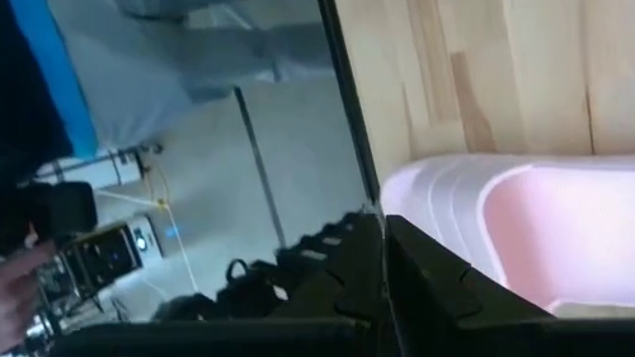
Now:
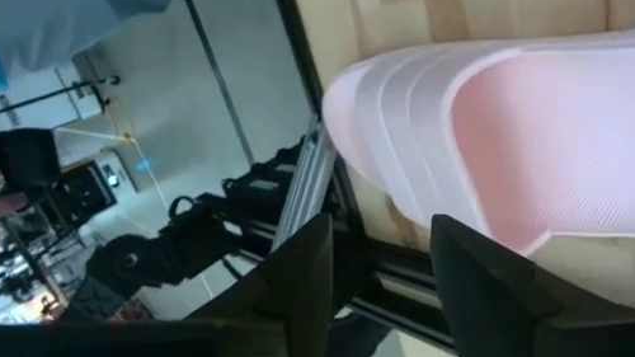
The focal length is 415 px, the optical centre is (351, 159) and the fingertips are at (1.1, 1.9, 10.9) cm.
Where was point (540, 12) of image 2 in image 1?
[546, 137]
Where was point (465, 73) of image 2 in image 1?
[496, 178]
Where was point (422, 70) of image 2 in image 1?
[462, 173]
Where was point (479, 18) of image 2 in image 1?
[502, 137]
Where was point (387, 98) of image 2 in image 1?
[436, 192]
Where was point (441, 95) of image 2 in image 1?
[477, 194]
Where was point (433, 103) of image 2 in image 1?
[471, 199]
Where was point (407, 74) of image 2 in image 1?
[451, 175]
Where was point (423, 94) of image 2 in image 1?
[463, 191]
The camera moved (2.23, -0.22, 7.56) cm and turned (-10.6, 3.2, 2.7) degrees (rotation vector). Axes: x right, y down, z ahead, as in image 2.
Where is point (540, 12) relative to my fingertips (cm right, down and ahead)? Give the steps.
Match in image 1: (546, 137)
Lens distortion: small
Corrected for the turn = (546, 137) rotated by (10.6, -3.2, -2.7) degrees = (520, 51)
Parallax in y = 51 - 12 = 39 px
Pixels from centre = 51 - 159 = -108 px
Depth = (focal length × move down - pixels from centre × move ahead) / parallax = (415 × (-0.22) - (-108) × 7.56) / 39 = (-91.3 - (-816.48)) / 39 = 725.18 / 39 = 18.6 cm
Right of the camera = (x - centre x) × depth / focal length = (540 - 351) × 18.6 / 415 = 8.5 cm
Down from the camera = (y - centre y) × depth / focal length = (12 - 159) × 18.6 / 415 = -6.6 cm
Offset = (right, down, depth) - fingertips = (8.5, -6.6, 18.6) - (1.1, 1.9, 10.9) = (7.4, -8.5, 7.7) cm
Between the fingers? no
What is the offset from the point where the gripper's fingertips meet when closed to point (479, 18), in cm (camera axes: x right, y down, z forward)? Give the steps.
Match in image 1: (502, 137)
Lens distortion: small
Corrected for the turn = (502, 137) rotated by (10.6, -3.2, -2.7) degrees = (477, 53)
Parallax in y = 53 - 18 = 35 px
Pixels from centre = 53 - 159 = -106 px
Depth = (focal length × move down - pixels from centre × move ahead) / parallax = (415 × (-0.22) - (-106) × 7.56) / 35 = (-91.3 - (-801.36)) / 35 = 710.06 / 35 = 20.3 cm
Right of the camera = (x - centre x) × depth / focal length = (479 - 351) × 20.3 / 415 = 6.3 cm
Down from the camera = (y - centre y) × depth / focal length = (18 - 159) × 20.3 / 415 = -6.9 cm
Offset = (right, down, depth) - fingertips = (6.3, -6.9, 20.3) - (1.1, 1.9, 10.9) = (5.2, -8.8, 9.4) cm
Between the fingers? no
